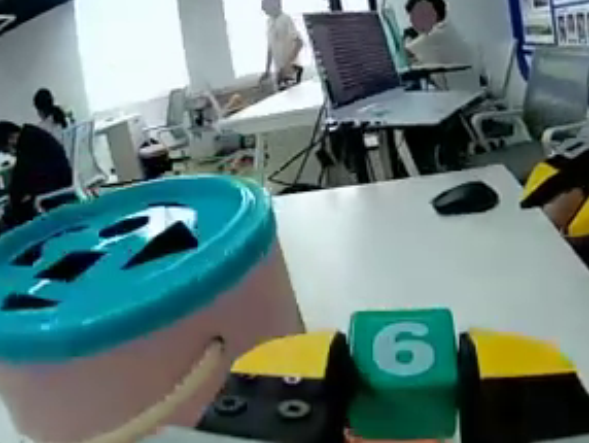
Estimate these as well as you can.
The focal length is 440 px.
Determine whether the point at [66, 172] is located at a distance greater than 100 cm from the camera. yes
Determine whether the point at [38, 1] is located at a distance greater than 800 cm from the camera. no
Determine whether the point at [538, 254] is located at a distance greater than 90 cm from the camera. no
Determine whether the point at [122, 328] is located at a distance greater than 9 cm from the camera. yes
